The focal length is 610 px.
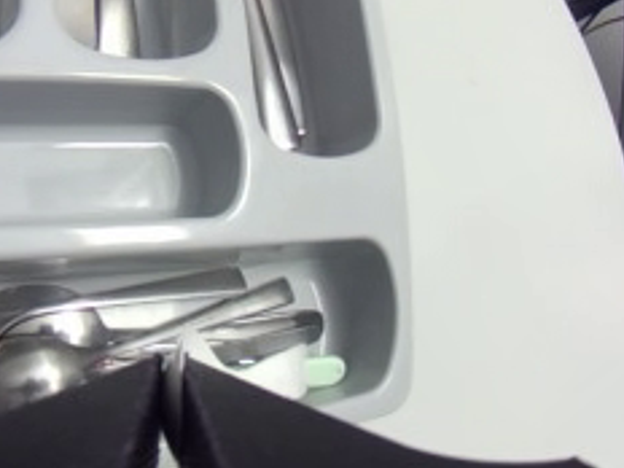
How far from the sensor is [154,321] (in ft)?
0.669

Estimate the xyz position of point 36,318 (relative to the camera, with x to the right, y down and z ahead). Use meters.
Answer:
(-0.085, 0.027, 0.176)

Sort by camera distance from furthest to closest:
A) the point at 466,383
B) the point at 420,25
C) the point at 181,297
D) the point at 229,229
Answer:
the point at 420,25 → the point at 466,383 → the point at 181,297 → the point at 229,229

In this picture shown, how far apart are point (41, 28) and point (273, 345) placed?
0.453 feet

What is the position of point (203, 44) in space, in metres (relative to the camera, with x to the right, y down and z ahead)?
(-0.034, -0.062, 0.191)

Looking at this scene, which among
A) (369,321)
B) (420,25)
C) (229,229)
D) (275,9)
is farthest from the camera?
(420,25)

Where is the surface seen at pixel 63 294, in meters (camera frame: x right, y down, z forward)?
(-0.078, 0.020, 0.182)

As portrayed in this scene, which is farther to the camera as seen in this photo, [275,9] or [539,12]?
[539,12]

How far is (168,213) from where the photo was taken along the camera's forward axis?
0.679 feet

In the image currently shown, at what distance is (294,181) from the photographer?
0.668ft

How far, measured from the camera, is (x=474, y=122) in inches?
13.18

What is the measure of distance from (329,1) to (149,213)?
0.118 meters

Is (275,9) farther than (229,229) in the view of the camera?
Yes

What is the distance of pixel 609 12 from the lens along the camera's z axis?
3.308 feet

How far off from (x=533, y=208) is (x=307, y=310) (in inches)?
7.18

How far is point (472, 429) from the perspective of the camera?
11.64 inches

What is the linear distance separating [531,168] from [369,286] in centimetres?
17.8

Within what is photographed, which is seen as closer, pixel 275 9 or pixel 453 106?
pixel 275 9

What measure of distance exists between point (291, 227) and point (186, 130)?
49 millimetres

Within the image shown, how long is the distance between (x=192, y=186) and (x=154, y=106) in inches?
1.28

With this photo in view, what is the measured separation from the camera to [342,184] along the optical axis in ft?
0.707

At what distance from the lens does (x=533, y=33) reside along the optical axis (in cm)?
39.8

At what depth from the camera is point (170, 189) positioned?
0.209 meters
